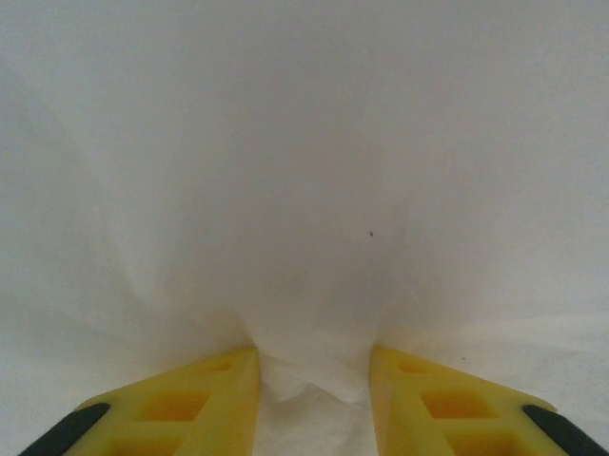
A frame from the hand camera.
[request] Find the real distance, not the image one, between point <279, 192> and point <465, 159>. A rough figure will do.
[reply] about 4 centimeters
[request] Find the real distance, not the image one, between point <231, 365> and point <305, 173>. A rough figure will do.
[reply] about 4 centimeters
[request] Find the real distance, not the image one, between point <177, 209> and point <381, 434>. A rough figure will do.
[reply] about 7 centimeters
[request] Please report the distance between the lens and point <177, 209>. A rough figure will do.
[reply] about 9 centimeters
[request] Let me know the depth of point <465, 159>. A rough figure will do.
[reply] about 8 centimeters
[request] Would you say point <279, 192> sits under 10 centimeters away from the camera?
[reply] yes
